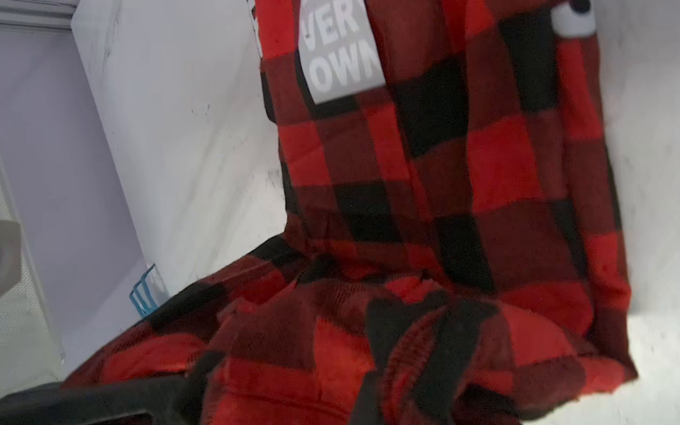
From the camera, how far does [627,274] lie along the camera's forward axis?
149 mm

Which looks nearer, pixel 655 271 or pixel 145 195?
pixel 655 271

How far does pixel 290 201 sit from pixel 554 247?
183 mm

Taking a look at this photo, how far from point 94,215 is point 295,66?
535mm

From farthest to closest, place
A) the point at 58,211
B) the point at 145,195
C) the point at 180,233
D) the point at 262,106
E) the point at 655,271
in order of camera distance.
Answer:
the point at 58,211
the point at 145,195
the point at 180,233
the point at 262,106
the point at 655,271

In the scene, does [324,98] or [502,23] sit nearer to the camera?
[502,23]

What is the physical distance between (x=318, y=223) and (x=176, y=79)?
0.263 meters

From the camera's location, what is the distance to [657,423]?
159 mm

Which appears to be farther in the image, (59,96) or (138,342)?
(59,96)

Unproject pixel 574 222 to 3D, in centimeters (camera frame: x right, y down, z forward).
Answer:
(10.8, 0.5, 15.2)

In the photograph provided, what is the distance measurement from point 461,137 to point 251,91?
209 mm

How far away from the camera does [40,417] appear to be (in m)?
0.145

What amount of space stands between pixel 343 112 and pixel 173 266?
0.425 metres

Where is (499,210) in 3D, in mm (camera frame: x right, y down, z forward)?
(79, -1, 167)

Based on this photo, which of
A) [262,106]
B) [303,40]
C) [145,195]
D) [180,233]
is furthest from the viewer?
[145,195]

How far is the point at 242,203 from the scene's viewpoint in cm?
37.8

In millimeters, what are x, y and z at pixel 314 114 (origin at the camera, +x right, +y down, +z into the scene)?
(-15, -61, 238)

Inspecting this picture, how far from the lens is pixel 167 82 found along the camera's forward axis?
0.426 m

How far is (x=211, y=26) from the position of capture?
13.38 inches

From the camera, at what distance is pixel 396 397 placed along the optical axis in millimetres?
76

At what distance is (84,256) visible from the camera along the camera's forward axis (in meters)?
0.623

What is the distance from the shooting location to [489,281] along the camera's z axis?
0.178 m

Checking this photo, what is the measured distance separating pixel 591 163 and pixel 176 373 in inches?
7.34
